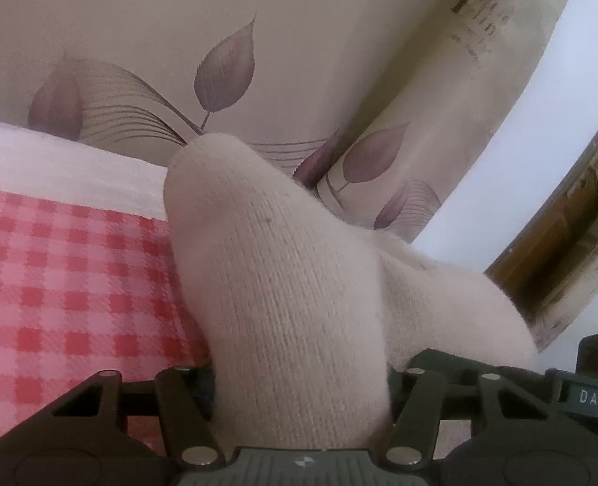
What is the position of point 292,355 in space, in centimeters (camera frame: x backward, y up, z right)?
(-9.5, -3.2, -0.2)

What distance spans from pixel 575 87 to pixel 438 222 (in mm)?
425

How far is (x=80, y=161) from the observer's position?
0.772ft

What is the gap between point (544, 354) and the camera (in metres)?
1.222

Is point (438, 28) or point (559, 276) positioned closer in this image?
point (438, 28)

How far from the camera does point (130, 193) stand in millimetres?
245

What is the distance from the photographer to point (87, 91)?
23.6 cm

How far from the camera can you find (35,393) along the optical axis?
4.04 inches

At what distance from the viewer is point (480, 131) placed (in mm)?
432

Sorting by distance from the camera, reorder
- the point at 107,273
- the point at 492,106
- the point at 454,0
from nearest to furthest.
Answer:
the point at 107,273, the point at 454,0, the point at 492,106

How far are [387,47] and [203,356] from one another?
1.094 ft

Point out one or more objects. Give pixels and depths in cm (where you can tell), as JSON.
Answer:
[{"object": "checked cloth", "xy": [42, 287], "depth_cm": 14.2}, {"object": "sock", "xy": [289, 278]}, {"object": "plain white band", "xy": [37, 157]}, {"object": "curtain", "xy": [130, 45], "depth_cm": 22.8}]

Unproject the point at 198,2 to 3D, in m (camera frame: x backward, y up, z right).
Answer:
(-0.227, 0.199, -0.082)

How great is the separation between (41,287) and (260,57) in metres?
0.256

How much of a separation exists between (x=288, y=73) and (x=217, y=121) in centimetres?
8.2

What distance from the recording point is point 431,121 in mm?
347

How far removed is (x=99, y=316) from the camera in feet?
0.505

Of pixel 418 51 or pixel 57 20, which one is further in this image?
pixel 418 51
